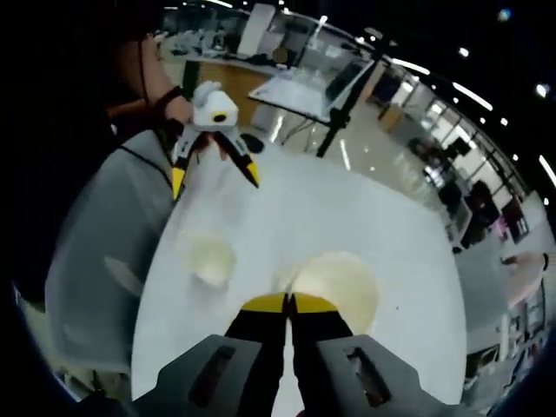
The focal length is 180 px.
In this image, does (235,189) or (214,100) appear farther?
(235,189)

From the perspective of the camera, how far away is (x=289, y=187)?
19.90 inches

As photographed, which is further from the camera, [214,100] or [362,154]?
[362,154]

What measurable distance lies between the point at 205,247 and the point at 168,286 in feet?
0.350

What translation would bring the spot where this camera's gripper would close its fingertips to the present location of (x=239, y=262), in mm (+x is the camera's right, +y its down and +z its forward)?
(-103, 43, 212)

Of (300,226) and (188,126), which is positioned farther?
(300,226)

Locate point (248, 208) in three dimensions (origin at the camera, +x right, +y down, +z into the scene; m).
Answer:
(-0.089, -0.008, 0.419)

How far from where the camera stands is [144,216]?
0.285m

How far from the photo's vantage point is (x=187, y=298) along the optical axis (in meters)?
0.264

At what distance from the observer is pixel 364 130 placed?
349.9cm

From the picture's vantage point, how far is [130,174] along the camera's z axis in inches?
9.26

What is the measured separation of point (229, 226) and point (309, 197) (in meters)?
0.236

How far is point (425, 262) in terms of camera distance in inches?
21.38

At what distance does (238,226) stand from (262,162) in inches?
8.92

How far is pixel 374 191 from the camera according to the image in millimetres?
658

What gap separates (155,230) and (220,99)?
290 millimetres

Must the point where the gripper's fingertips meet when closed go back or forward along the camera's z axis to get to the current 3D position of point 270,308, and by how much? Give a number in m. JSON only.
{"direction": "back", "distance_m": 0.036}

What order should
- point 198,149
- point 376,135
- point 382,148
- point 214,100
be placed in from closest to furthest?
1. point 214,100
2. point 198,149
3. point 382,148
4. point 376,135

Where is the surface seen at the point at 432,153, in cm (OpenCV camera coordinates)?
(382.4, -153.6, 357.2)

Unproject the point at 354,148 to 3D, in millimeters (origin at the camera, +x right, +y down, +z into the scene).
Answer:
(1114, -1054, 2798)

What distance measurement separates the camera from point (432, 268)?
0.542m

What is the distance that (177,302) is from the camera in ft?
0.828

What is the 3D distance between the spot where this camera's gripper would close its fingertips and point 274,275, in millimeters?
235

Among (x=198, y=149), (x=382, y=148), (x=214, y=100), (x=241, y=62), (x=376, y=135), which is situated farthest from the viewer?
(x=376, y=135)

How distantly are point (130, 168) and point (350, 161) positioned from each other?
2.629 m

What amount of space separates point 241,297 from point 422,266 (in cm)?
62.3

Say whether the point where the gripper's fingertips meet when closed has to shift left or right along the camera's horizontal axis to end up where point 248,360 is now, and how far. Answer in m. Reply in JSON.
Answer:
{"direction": "left", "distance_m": 0.024}
